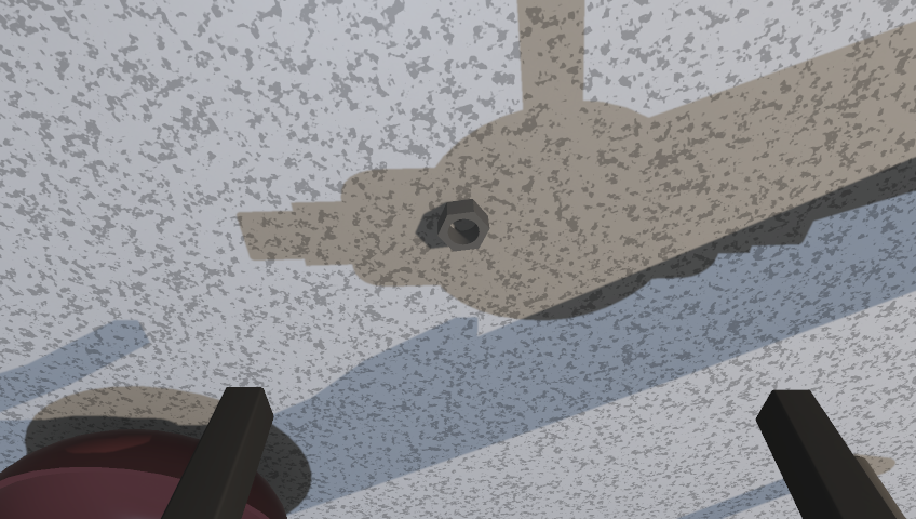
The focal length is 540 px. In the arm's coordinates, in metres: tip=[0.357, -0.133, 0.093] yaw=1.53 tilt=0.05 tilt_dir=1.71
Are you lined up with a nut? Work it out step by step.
Nut: pixel (462, 236)
Spot straight below the gripper: (490, 232)
Error right in the picture ≈ -0.008 m
Error up in the picture ≈ 0.002 m
Picture right, in the arm's axes = (cos(yaw), sin(yaw)) = (cos(1.53), sin(1.53)) = (0.041, 0.999)
Picture up, in the arm's axes = (-sin(yaw), cos(yaw)) = (-0.999, 0.041)
Move = error right × picture right + error up × picture up = -0.008 × (0.041, 0.999) + 0.002 × (-0.999, 0.041) = (-0.002, -0.008) m
New position = tip + move = (0.357, -0.133) + (-0.002, -0.008) = (0.355, -0.141) m
Length of the move = √((-0.002)² + (-0.008)²) = 0.008 m
Lined up (within 0.02 m)? 0.008 < 0.02, so yes
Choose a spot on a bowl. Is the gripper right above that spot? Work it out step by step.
Bowl: pixel (110, 487)
Spot straight below the gripper: (490, 232)
Error right in the picture ≈ -0.161 m
Error up in the picture ≈ -0.128 m
Picture right, in the arm's axes = (cos(yaw), sin(yaw)) = (cos(1.53), sin(1.53)) = (0.041, 0.999)
Picture up, in the arm's axes = (-sin(yaw), cos(yaw)) = (-0.999, 0.041)
Move = error right × picture right + error up × picture up = -0.161 × (0.041, 0.999) + (-0.128) × (-0.999, 0.041) = (0.121, -0.166) m
New position = tip + move = (0.357, -0.133) + (0.121, -0.166) = (0.478, -0.299) m
Length of the move = √(0.121² + (-0.166)²) = 0.205 m
Lined up (within 0.02 m)? 0.205 ≥ 0.02, so no
